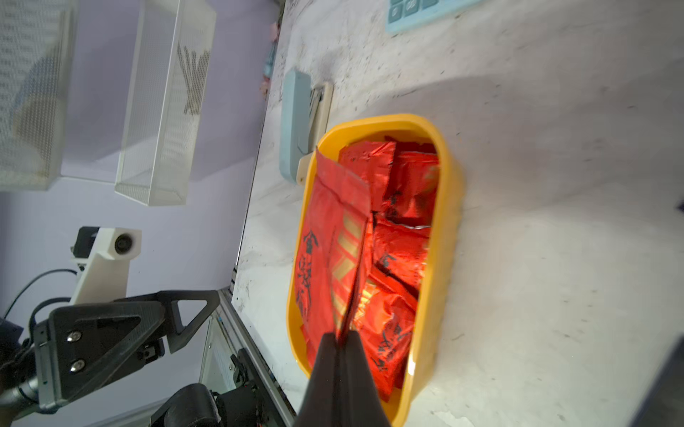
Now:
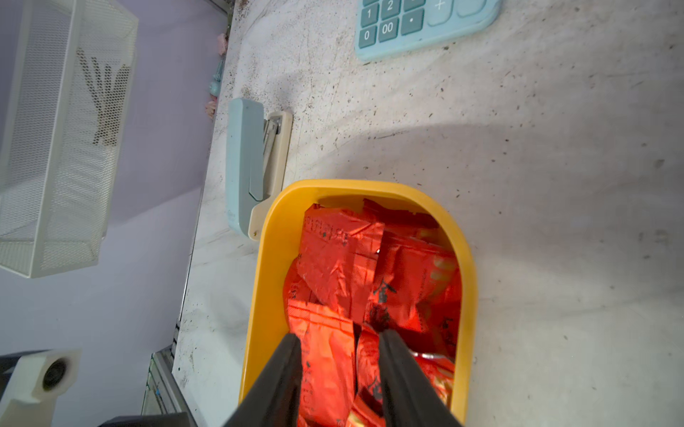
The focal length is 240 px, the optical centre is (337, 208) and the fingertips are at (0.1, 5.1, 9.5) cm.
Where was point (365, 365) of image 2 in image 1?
[378, 244]
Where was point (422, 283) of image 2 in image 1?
[419, 182]
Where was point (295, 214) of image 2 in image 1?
[333, 153]
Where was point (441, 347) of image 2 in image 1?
[427, 223]
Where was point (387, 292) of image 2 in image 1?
[396, 196]
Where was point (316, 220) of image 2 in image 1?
[348, 151]
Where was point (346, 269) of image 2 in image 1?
[369, 178]
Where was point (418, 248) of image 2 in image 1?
[418, 160]
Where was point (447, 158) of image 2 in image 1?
[452, 105]
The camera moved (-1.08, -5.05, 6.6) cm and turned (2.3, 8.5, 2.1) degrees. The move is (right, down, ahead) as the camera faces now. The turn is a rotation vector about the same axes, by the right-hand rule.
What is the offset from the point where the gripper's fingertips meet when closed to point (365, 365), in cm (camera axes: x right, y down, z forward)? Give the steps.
In image 1: (378, 244)
Lens distortion: small
Corrected for the turn = (378, 244) rotated by (-2.3, -8.5, -2.1) degrees = (344, 252)
Shift in y = 252 - 365 = -113 px
Pixels from centre = 252 - 208 = 44 px
Depth = (focal length × move down - pixels from centre × move ahead) / shift = (240 × (-5.05) - 44 × 6.6) / (-113) = (-1212 - 290.4) / (-113) = -1502.4 / (-113) = 13.3 cm
Right of the camera ≈ 1.6 cm
Down from the camera ≈ 8.1 cm
Offset = (right, down, depth) - fingertips = (1.6, 8.1, 13.3) - (0.1, 5.1, 9.5) = (1.5, 3.0, 3.8) cm
Between the fingers? no
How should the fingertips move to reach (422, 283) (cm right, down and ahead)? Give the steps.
In image 1: (419, 182)
Lens distortion: small, but non-square pixels can throw off triangulation
Depth by eye ≈ 12.9 cm
Right of the camera ≈ 4.6 cm
Down from the camera ≈ 3.7 cm
Offset = (right, down, depth) - fingertips = (4.6, 3.7, 12.9) - (0.1, 5.1, 9.5) = (4.5, -1.4, 3.4) cm
Between the fingers? no
